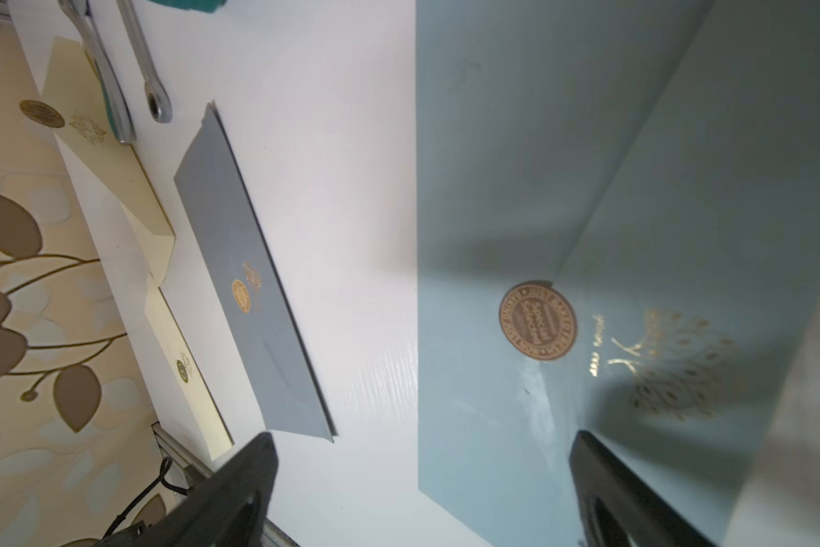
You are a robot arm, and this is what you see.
Suppose the robot picks up the grey envelope, then the round gold seal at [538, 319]. Which way does its hand move between the picks, left or right?
=> right
Starting a slow upward pan at the bottom of the picture, which would a viewer see before the other: the grey envelope or the round gold seal?
=> the round gold seal
Moving at the same steady speed straight from the camera, which could the gripper reach last, the round gold seal or the grey envelope?
=> the grey envelope
Under the rule 'ignore the grey envelope unless it is the farther of it and the round gold seal from the lens', is the grey envelope ignored?
=> no
If the grey envelope and the round gold seal swapped places, would the grey envelope end up farther left in the picture?
=> no
Ranking the objects by how close they appear to the image's bottom edge, closest first, does the round gold seal rank above the grey envelope?
=> yes
